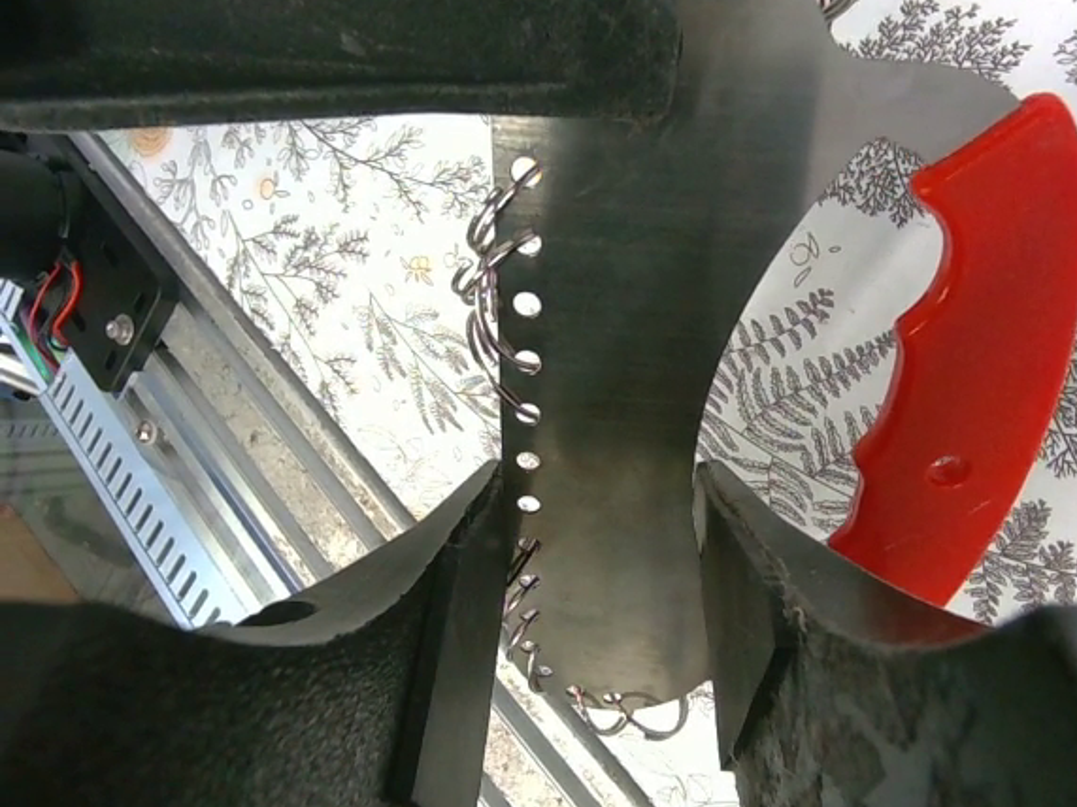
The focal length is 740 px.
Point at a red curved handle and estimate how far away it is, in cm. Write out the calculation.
Location: (945, 459)
Opposite edges: (897, 327), (1066, 366)
Size in the image = √((1066 - 897)² + (366 - 327)²) = 173 px
Real size ≈ 2.8 cm
Distance = focal length × real size / size in the image = 740 × 2.8 / 173 = 12.0 cm
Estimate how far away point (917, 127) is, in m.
0.097
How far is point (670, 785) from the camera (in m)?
0.231
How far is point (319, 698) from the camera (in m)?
0.051
